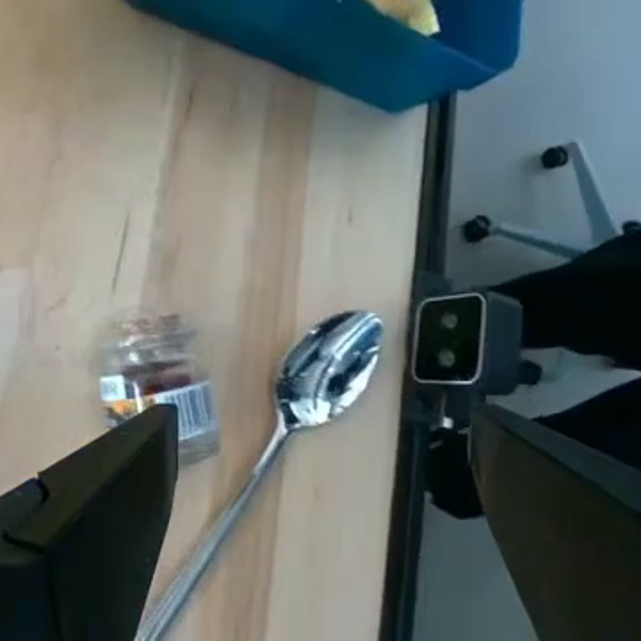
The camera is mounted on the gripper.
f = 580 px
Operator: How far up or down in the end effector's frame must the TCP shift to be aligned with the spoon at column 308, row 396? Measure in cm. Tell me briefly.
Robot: Shift 6.4 cm down.
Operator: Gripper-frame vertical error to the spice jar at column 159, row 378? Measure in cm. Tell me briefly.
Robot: Shift 3.4 cm down.
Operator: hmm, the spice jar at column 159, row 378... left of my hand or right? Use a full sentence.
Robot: Compared with the jaws, the spice jar at column 159, row 378 is off to the left.
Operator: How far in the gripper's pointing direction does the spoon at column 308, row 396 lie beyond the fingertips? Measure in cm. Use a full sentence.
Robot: For the fingertips to be even with the spoon at column 308, row 396, the arm must advance 13.9 cm.
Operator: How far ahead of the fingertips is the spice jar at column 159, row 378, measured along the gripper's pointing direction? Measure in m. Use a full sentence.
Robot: The remaining forward travel before the fingers are even with the spice jar at column 159, row 378 is 0.093 m.
